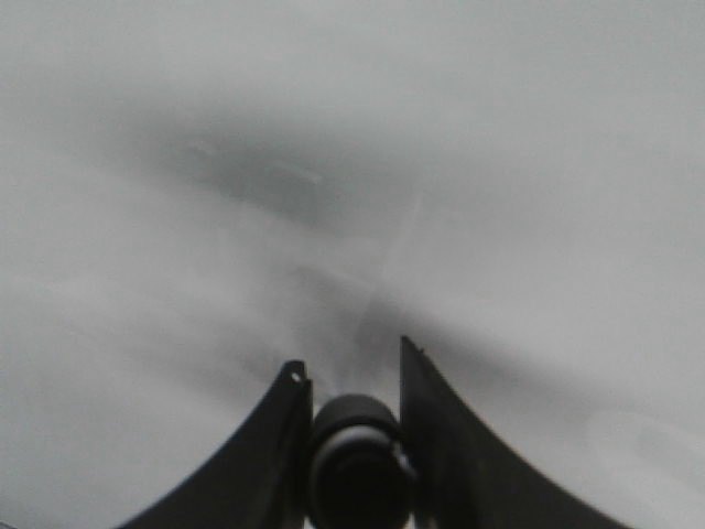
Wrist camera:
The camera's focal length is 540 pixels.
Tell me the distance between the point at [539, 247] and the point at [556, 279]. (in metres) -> 0.014 metres or so.
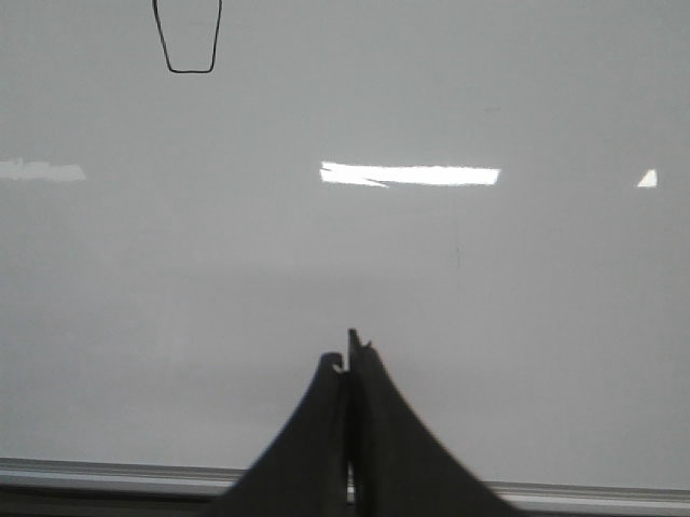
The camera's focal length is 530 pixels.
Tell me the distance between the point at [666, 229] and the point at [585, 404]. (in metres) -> 0.123 metres or so.
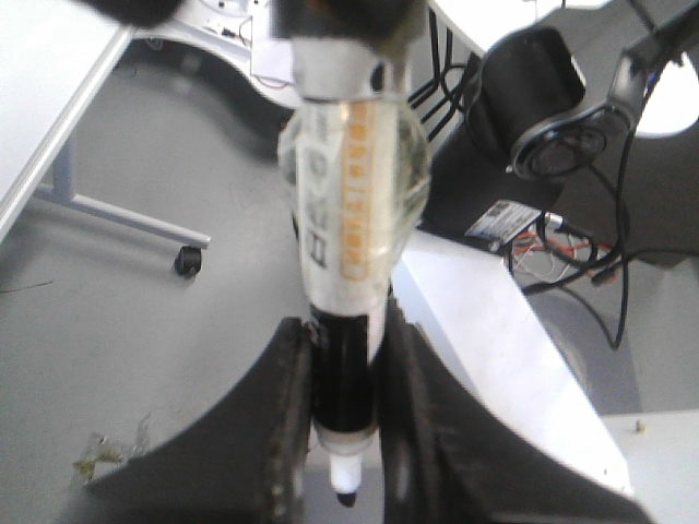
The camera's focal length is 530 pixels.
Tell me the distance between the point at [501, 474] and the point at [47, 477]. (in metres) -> 1.038 metres or so.
